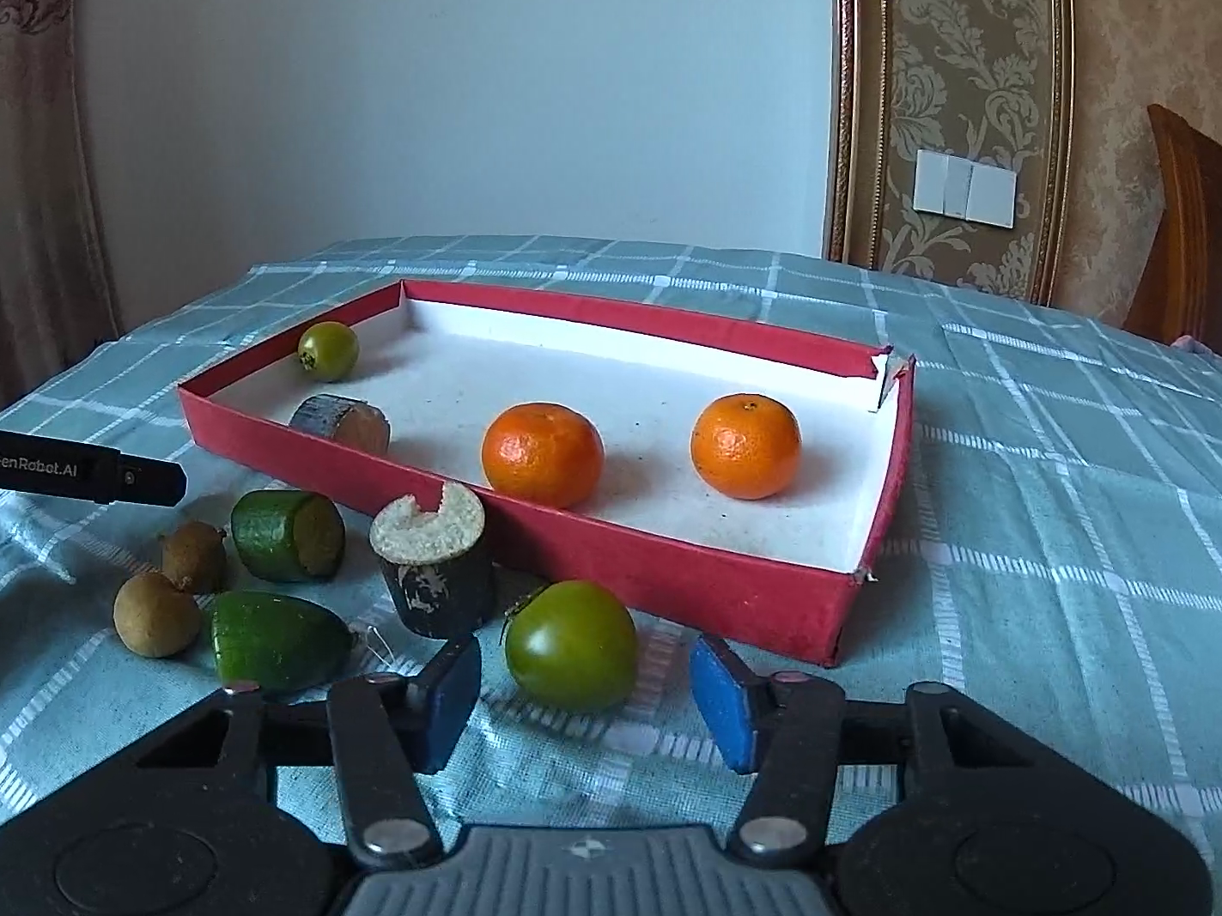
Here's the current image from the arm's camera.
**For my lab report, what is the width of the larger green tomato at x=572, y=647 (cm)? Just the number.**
3.5

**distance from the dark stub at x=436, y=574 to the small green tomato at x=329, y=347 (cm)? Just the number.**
21.4

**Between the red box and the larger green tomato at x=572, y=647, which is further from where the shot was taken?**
red box

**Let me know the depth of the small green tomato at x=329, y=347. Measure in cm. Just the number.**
33.2

